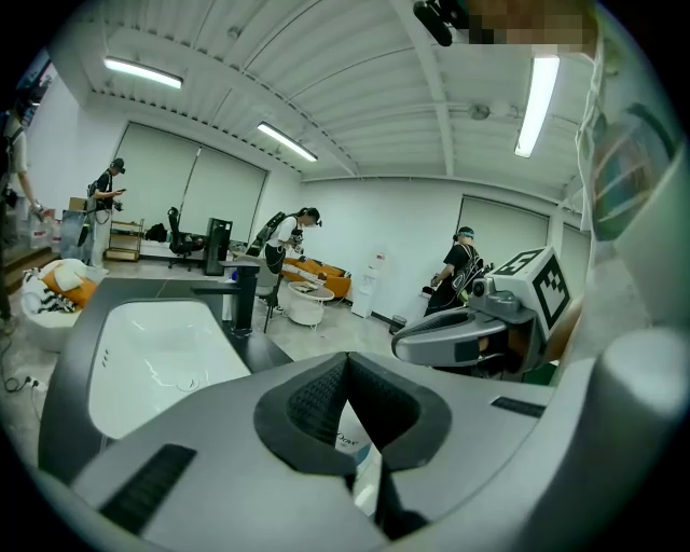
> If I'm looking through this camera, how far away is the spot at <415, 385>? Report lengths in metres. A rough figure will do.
It's about 0.06 metres away.
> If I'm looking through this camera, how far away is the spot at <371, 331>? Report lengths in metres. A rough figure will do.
It's about 2.47 metres away.
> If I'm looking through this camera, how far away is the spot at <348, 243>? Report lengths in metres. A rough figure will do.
It's about 3.59 metres away.
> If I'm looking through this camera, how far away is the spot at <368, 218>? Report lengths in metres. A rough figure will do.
It's about 3.38 metres away.
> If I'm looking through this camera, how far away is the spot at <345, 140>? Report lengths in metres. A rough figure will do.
It's about 2.61 metres away.
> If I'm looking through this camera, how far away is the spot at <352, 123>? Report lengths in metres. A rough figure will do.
It's about 2.09 metres away.
